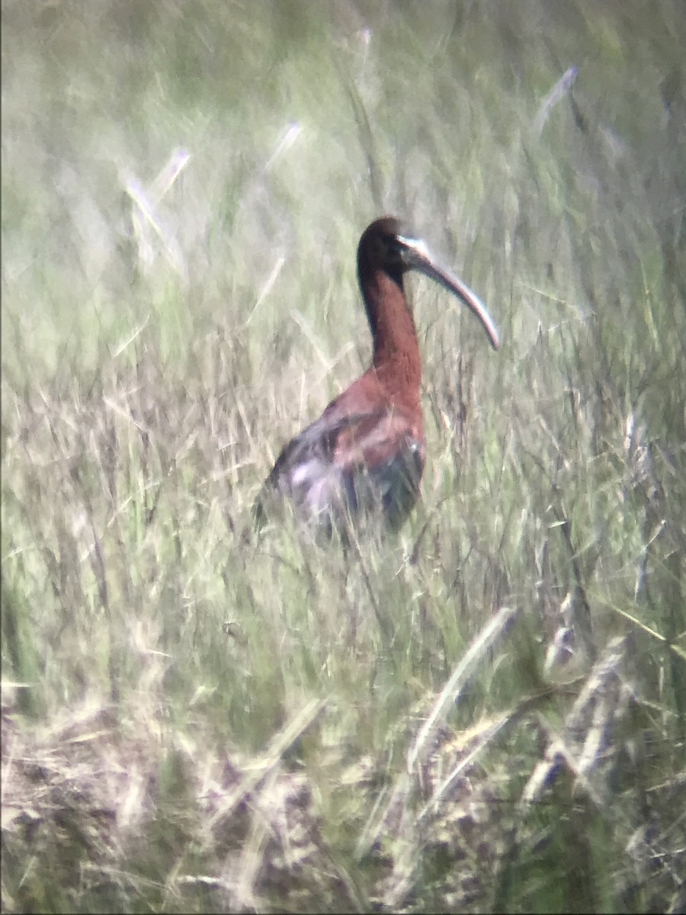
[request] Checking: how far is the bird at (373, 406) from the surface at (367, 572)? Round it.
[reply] about 0.20 metres
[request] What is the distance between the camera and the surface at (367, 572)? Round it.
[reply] about 1.15 metres
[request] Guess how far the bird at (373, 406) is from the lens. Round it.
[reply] about 1.29 metres
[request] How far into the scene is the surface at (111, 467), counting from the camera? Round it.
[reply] about 1.19 metres
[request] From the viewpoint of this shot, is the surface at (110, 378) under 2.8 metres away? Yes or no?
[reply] yes
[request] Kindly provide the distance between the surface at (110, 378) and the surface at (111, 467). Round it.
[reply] about 0.08 metres
